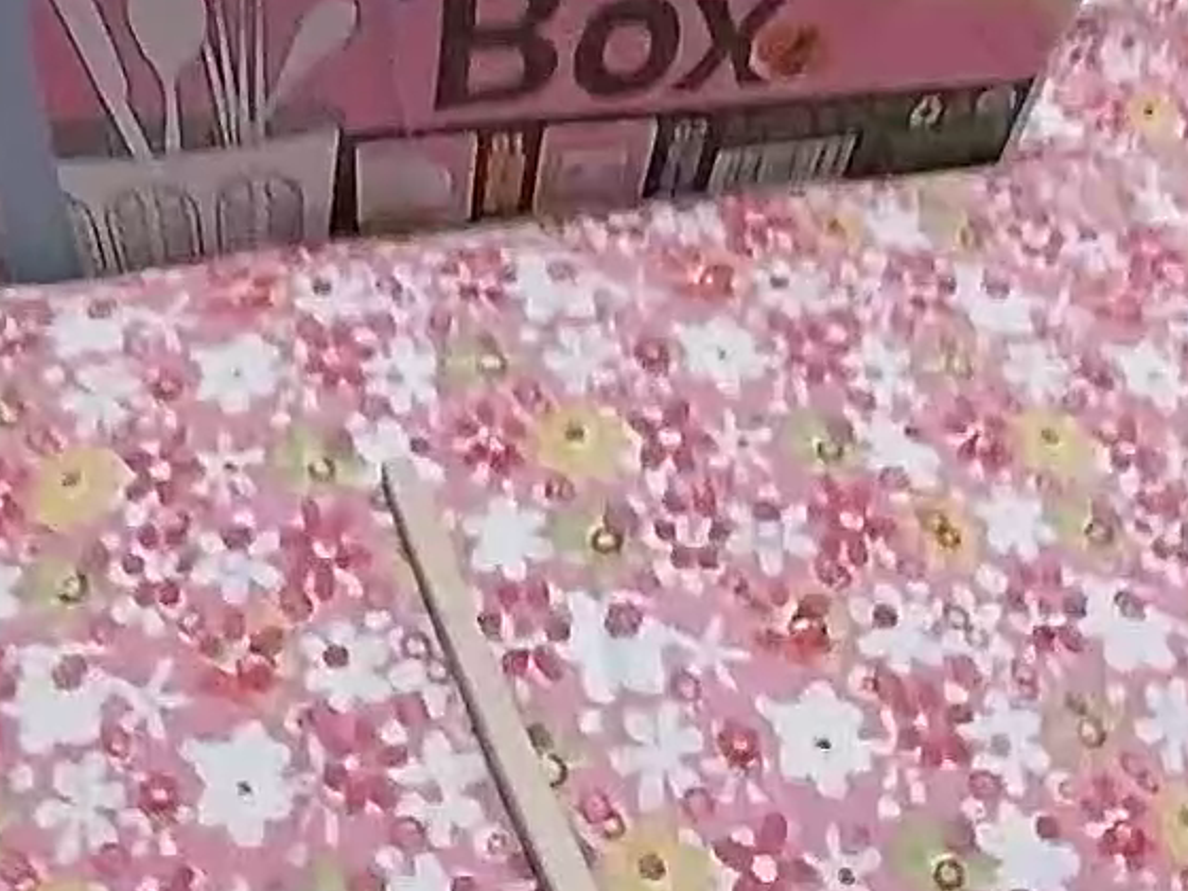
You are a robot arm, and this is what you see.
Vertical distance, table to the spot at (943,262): 0.0 cm
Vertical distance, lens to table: 13.4 cm
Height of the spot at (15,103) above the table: 2.8 cm
